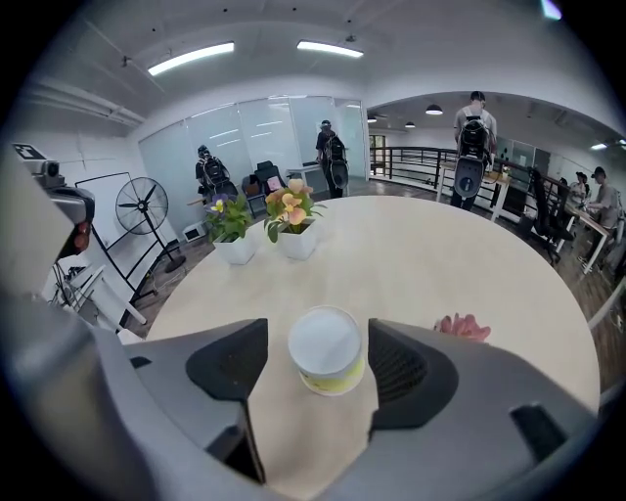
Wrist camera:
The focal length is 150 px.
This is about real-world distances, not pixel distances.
What is the direct line distance between the spot at 386,129 and the spot at 193,316? No need to be exact. Tell me briefly.
Roughly 5.5 m.

What's the z-distance of the spot at 353,187 from the camera? No need to be exact. Answer in a sentence.
The depth is 3.6 m.

Can you tell how much farther the camera is from the spot at 434,197 than from the spot at 357,298? No need to be exact. Tell me briefly.
Around 2.2 m, I think.

